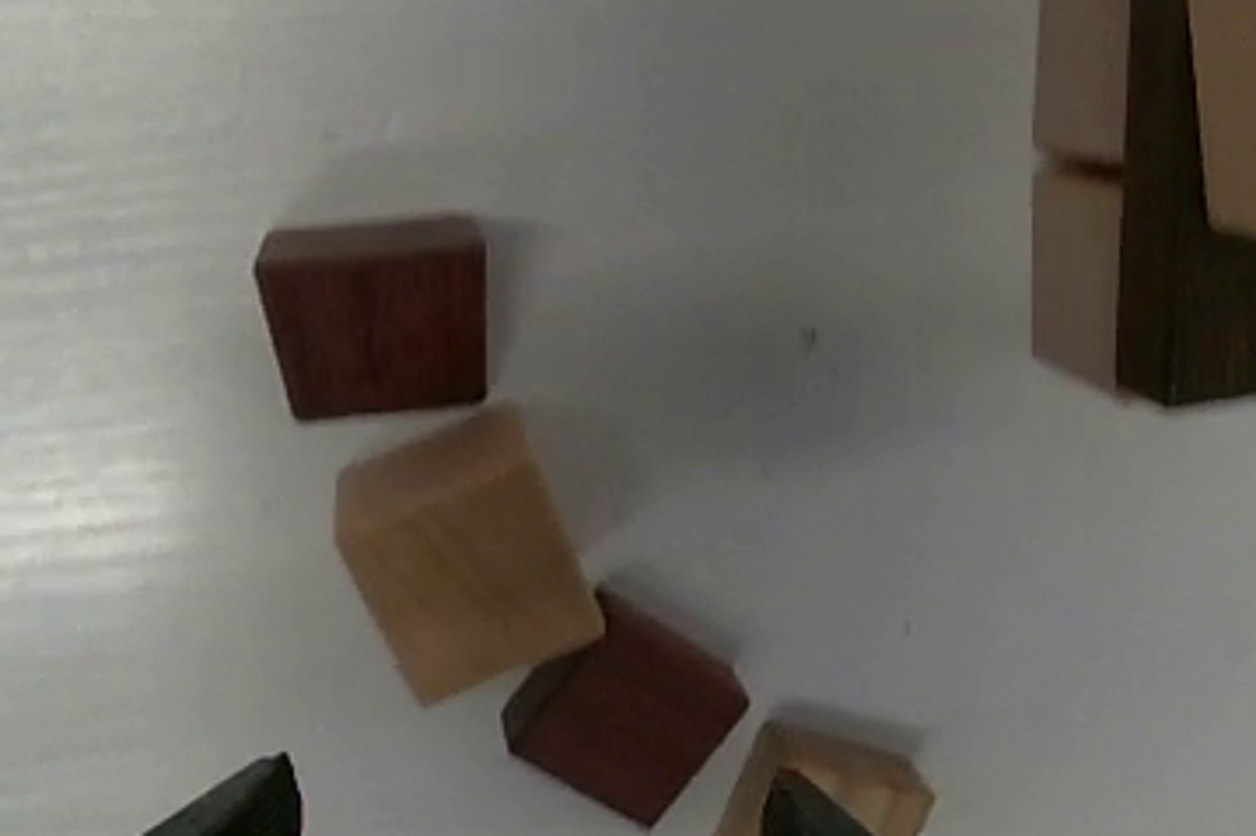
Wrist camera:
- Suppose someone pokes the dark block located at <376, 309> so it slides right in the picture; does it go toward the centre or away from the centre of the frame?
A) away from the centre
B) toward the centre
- B
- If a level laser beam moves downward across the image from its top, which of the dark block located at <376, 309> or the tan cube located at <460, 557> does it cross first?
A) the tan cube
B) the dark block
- B
